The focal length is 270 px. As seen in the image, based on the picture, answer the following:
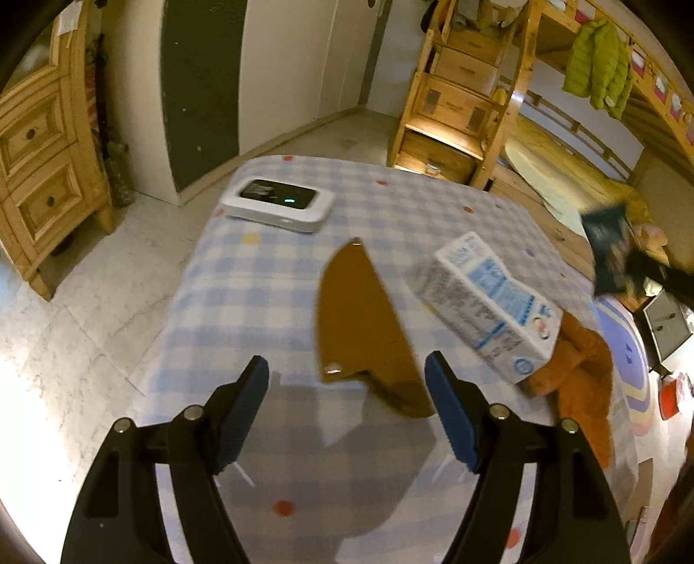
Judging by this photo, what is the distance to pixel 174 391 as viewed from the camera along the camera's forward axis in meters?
0.124

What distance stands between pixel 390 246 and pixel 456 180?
51.85 inches

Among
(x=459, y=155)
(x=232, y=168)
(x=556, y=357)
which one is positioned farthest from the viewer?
(x=459, y=155)

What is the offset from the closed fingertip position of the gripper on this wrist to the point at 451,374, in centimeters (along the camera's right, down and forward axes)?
(4.0, -0.4, -3.9)

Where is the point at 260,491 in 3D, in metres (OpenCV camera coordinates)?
(-0.042, 0.098, 0.100)

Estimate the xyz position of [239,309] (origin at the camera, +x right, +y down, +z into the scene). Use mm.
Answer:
(-69, 11, 164)

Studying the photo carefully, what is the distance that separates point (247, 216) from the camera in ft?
0.699

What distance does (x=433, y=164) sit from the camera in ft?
4.152

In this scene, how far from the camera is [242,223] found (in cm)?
21.7

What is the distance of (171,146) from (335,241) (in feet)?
2.862

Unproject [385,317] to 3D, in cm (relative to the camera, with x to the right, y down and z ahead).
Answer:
(2.5, 1.5, 16.8)

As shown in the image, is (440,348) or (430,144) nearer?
(440,348)

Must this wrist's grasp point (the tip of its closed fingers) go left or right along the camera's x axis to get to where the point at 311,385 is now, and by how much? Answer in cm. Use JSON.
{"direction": "left", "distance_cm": 1.9}

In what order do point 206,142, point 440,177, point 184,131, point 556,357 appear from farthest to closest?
1. point 440,177
2. point 206,142
3. point 184,131
4. point 556,357

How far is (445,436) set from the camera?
13.2 centimetres

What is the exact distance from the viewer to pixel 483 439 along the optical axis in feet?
0.204

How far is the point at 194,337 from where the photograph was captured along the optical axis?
147 millimetres

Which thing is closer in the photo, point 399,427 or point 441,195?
point 399,427

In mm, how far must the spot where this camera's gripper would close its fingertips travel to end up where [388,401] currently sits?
38

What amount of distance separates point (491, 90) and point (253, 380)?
2044 mm

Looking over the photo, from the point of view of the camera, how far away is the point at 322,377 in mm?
143

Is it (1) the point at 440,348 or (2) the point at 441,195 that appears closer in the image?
(1) the point at 440,348

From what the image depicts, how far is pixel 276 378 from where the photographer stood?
14.1 centimetres

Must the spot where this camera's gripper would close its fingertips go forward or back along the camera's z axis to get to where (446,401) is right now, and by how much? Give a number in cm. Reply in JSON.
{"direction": "back", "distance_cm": 4.5}

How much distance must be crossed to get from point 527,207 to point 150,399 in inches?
57.76

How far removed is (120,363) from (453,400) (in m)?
0.742

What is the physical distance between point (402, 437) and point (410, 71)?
274.8 cm
